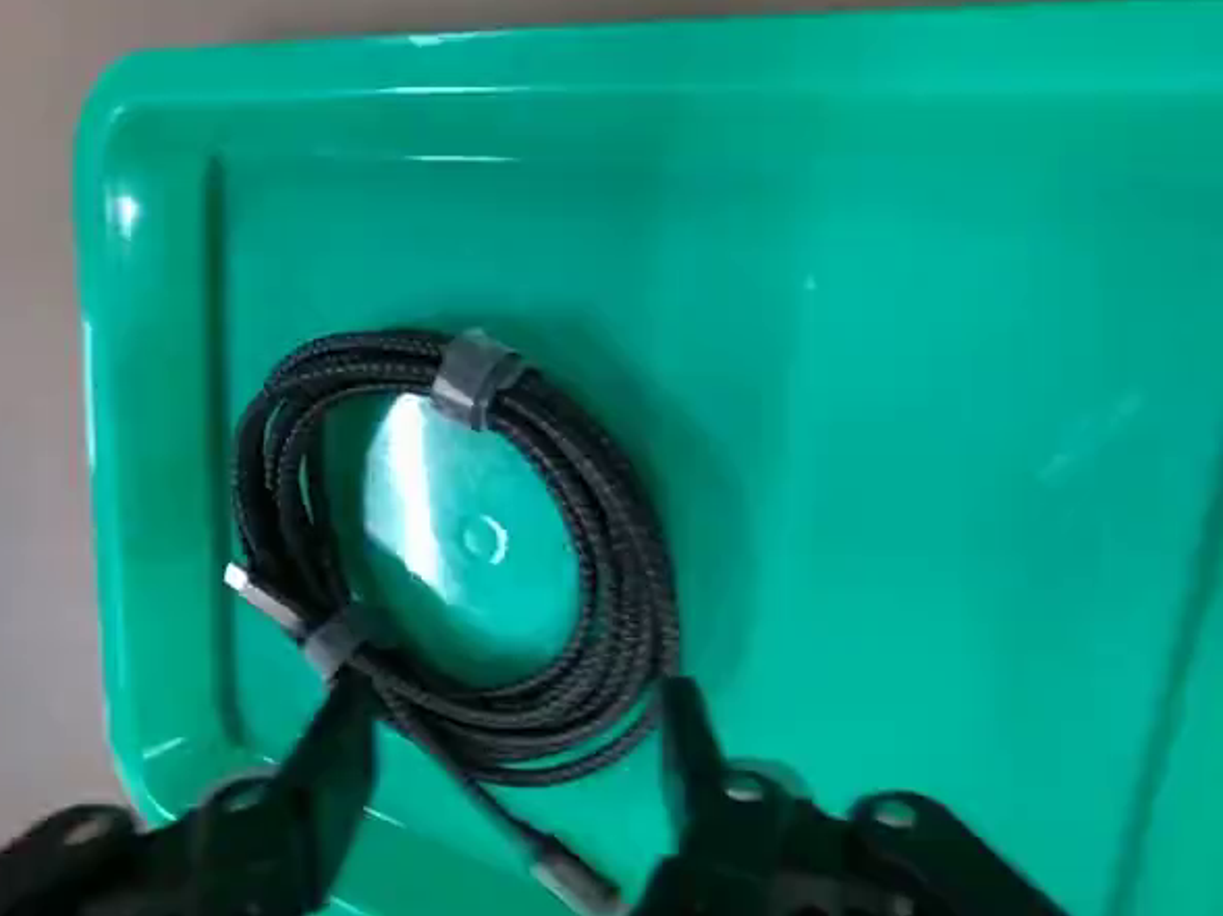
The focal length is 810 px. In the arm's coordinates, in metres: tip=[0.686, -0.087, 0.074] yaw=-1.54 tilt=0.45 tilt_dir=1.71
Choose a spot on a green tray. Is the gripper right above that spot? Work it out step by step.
Green tray: pixel (879, 275)
Where the gripper would land: (628, 604)
Error right in the picture ≈ 0.056 m
Error up in the picture ≈ 0.082 m
Picture right, in the arm's axes = (cos(yaw), sin(yaw)) = (cos(-1.54), sin(-1.54)) = (0.031, -1.000)
Picture up, in the arm's axes = (-sin(yaw), cos(yaw)) = (1.000, 0.031)
Move = error right × picture right + error up × picture up = 0.056 × (0.031, -1.000) + 0.082 × (1.000, 0.031) = (0.084, -0.053) m
New position = tip + move = (0.686, -0.087) + (0.084, -0.053) = (0.770, -0.140) m
Length of the move = √(0.084² + (-0.053)²) = 0.099 m
Lined up (within 0.02 m)? 0.099 ≥ 0.02, so no
